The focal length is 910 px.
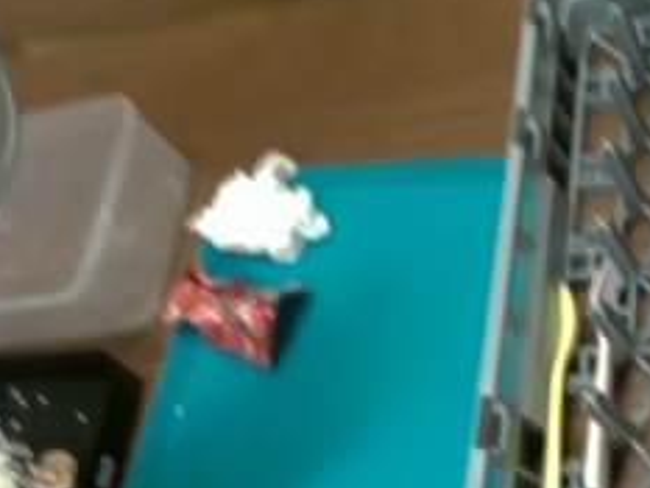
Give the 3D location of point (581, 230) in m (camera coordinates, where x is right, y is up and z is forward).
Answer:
(0.174, 0.009, 0.597)

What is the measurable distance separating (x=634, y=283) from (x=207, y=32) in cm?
55.7

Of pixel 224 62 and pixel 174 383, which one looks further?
pixel 224 62

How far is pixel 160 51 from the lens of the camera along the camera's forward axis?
3.214 feet

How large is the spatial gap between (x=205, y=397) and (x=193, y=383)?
18 millimetres

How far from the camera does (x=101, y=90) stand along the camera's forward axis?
99.8cm

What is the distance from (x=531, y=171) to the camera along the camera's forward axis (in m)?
0.566

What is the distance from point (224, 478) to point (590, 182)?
0.340 metres

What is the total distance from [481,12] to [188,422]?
0.412m

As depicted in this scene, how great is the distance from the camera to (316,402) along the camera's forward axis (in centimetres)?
67.5

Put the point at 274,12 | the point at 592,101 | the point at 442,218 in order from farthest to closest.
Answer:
1. the point at 274,12
2. the point at 442,218
3. the point at 592,101

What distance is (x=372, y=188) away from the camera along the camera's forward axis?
73.5 centimetres

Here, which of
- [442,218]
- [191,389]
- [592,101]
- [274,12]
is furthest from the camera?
[274,12]

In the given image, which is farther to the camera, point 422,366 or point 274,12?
point 274,12

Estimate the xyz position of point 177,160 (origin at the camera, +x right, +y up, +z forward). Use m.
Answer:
(-0.126, 0.075, 0.837)

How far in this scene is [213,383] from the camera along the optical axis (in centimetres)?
73.6

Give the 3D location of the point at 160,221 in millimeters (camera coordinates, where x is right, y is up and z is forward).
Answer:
(-135, 20, 809)

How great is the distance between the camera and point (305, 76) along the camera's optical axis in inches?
33.29

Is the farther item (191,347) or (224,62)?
(224,62)

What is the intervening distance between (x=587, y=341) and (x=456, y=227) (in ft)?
0.501

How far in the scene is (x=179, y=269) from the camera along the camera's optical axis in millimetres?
817

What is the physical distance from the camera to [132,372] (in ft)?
2.536

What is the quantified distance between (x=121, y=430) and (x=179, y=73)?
14.61 inches
